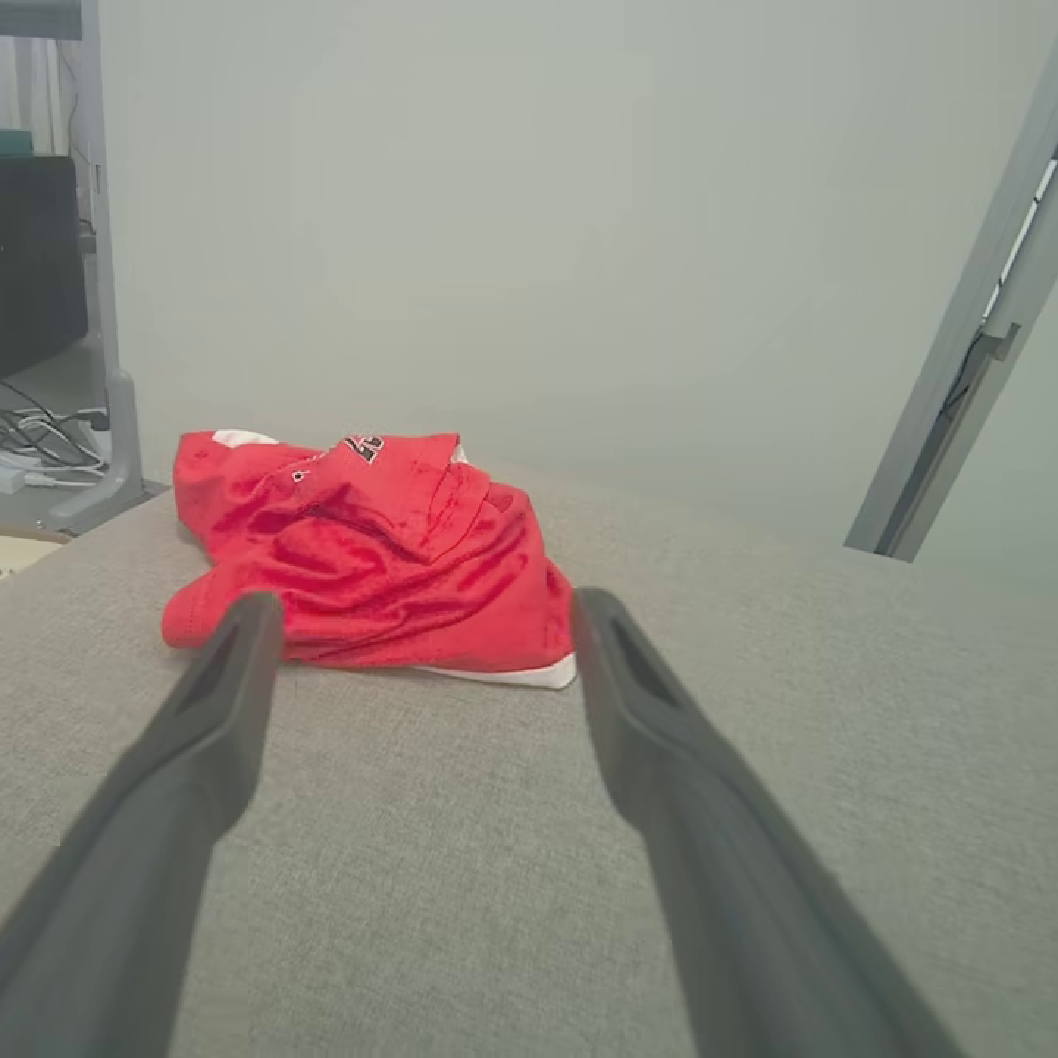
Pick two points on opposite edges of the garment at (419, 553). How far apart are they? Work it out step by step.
Real size ~ 19.2 cm
Edge pixels: (185, 531), (556, 567)
Size in the image = sqrt((556 - 185)**2 + (567 - 531)**2) = 373 px
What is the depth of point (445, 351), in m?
0.834
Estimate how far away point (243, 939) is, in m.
0.207
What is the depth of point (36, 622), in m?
0.320
